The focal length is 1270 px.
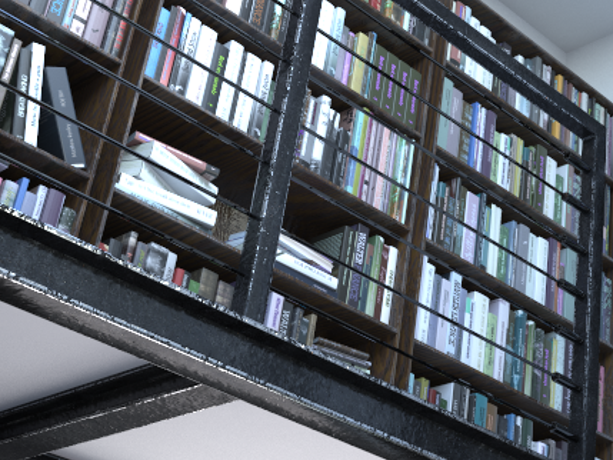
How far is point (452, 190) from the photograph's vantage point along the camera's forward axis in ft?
11.5

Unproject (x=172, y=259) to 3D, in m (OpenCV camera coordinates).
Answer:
(-0.28, 0.06, 2.77)

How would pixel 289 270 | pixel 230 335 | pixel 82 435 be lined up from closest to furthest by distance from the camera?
pixel 230 335 → pixel 82 435 → pixel 289 270

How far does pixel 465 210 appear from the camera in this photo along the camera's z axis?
3.49 metres

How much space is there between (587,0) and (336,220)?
1.53 meters

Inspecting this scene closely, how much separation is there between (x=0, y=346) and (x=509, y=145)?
6.37 ft

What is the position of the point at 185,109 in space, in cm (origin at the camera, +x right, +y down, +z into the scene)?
(-27, -27, 291)

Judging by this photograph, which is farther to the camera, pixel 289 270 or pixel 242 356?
pixel 289 270

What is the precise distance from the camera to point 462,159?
354 cm

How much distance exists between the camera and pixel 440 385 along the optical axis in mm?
3413

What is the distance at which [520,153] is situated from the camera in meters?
3.73

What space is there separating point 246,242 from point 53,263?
366mm

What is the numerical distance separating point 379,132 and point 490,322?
61cm

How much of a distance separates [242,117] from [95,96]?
0.37 meters

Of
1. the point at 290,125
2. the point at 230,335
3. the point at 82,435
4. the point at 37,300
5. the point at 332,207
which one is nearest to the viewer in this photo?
the point at 37,300

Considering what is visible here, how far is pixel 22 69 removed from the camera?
264 centimetres

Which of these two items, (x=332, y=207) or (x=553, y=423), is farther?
(x=332, y=207)

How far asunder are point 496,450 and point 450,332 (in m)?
1.01

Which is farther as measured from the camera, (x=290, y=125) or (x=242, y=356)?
(x=290, y=125)

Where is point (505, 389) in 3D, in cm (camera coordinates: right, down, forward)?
(53, 43, 338)

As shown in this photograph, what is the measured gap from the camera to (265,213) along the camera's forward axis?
206 centimetres

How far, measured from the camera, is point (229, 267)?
2.01 meters

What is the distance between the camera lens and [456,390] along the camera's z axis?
3.26m
